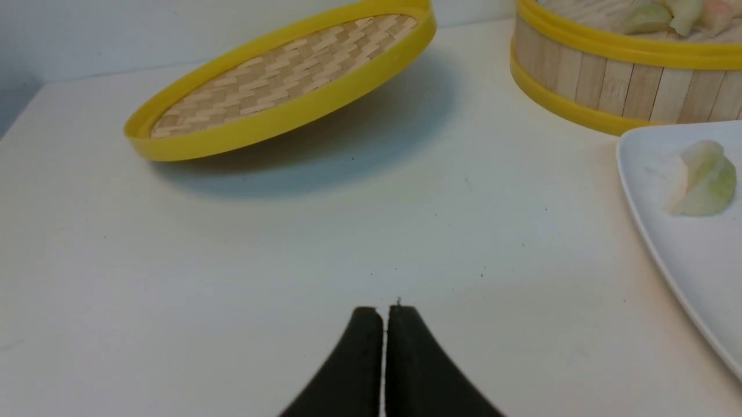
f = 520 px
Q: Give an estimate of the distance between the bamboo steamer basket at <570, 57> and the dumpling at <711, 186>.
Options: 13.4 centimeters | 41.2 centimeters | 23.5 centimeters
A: 13.4 centimeters
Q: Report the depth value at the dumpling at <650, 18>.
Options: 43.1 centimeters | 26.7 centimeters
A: 43.1 centimeters
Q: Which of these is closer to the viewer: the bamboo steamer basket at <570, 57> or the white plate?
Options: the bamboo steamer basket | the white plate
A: the white plate
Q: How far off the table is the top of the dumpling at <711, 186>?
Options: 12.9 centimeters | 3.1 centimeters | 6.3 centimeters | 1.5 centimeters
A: 3.1 centimeters
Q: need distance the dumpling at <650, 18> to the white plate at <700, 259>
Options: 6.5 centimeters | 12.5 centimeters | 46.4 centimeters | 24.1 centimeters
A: 24.1 centimeters
